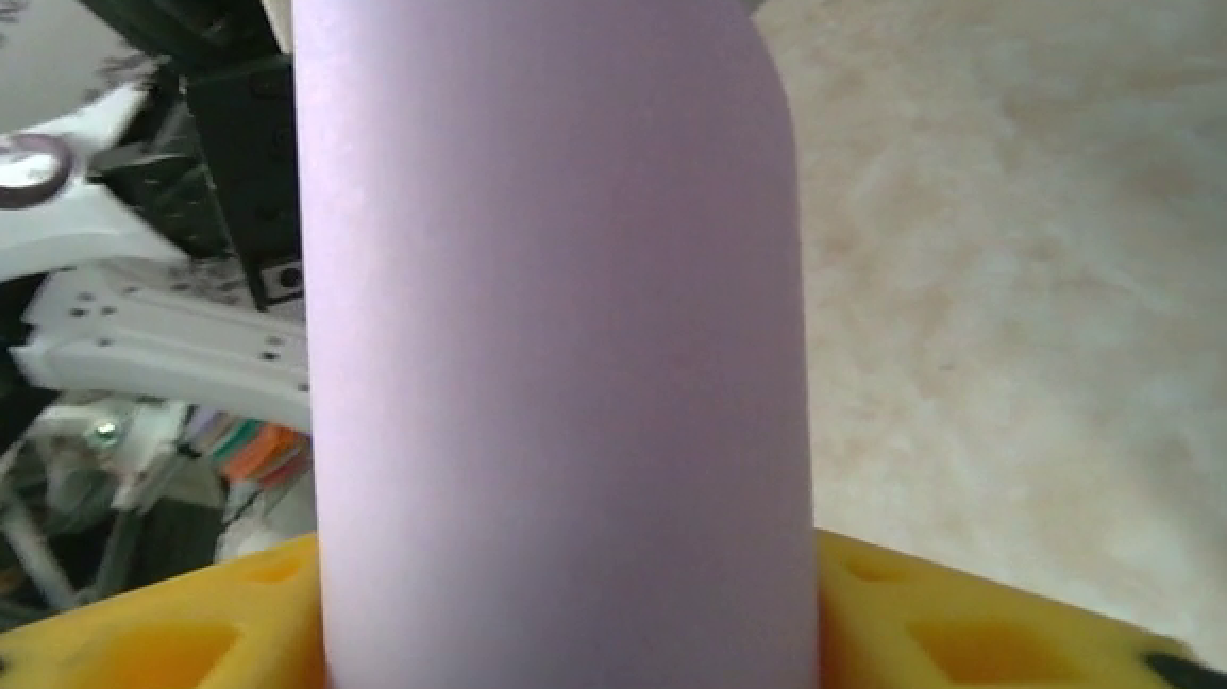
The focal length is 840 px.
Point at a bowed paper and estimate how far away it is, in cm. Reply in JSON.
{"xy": [549, 266], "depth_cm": 6.2}
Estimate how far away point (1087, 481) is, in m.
0.32
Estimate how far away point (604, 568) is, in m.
0.06
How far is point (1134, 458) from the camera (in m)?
0.31
